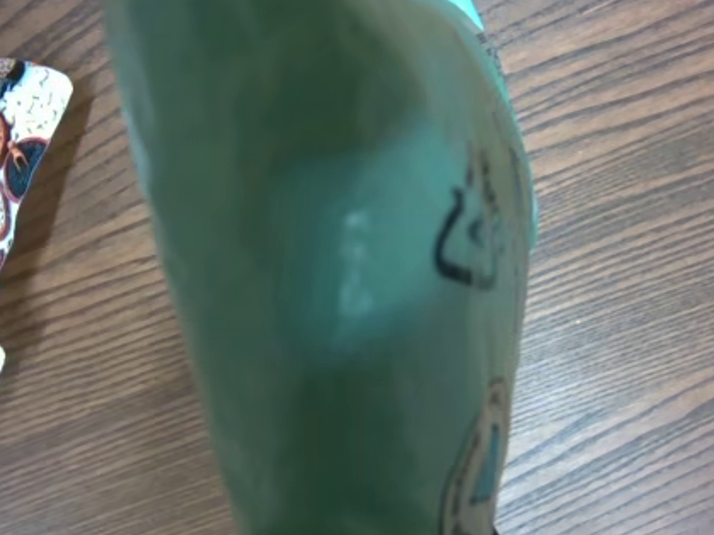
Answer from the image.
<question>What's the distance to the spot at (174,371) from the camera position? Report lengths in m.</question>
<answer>Around 0.242 m.</answer>
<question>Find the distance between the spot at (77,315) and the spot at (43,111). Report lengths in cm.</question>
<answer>Around 8.8 cm.</answer>
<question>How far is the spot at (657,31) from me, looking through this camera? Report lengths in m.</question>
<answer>Around 0.203 m.</answer>
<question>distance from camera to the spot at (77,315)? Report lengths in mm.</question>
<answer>Around 234 mm.</answer>
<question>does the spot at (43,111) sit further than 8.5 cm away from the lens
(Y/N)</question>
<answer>Y.</answer>
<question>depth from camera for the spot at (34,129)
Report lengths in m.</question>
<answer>Around 0.185 m.</answer>
